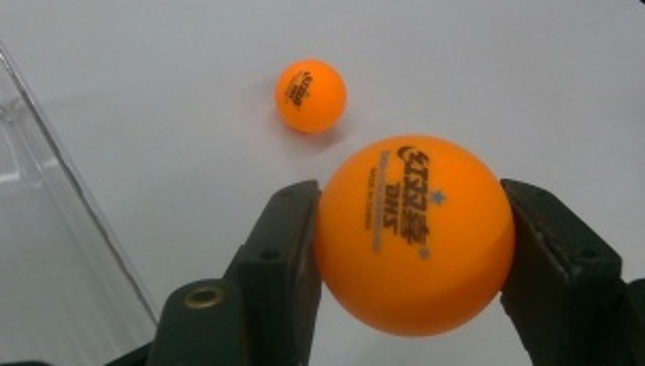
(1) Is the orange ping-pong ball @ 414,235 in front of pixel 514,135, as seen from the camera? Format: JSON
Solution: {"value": true}
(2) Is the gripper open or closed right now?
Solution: The gripper is closed around an orange ball.
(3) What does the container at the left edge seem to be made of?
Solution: Clear plastic
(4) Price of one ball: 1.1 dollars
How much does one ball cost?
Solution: 1.1 dollars
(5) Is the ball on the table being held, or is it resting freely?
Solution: It is resting freely on the table.
